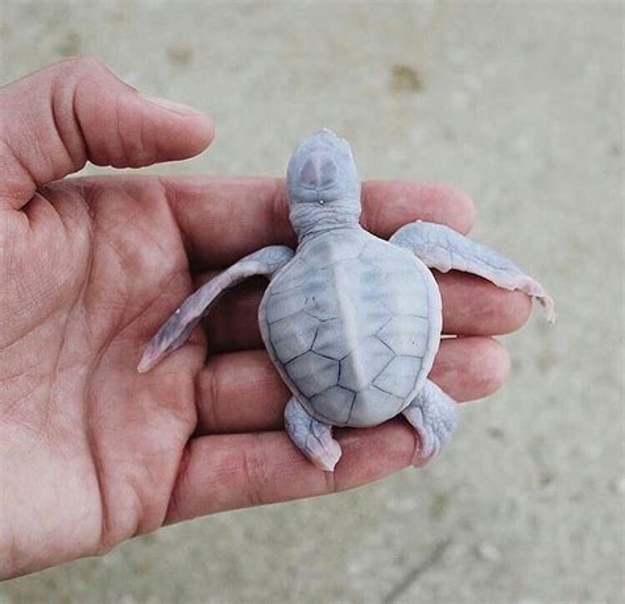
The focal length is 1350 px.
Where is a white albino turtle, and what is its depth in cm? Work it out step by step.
Location: (348, 307)
Edges: (293, 157), (416, 462)
Apparent span = √((416 - 293)² + (462 - 157)²) = 329 px
Actual span ≈ 7.8 cm
Distance from the camera = focal length · actual span / apparent span = 1350 · 7.8 / 329 = 32.0 cm
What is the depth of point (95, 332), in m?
0.33
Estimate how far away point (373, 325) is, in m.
0.32
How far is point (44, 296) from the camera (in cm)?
31.3
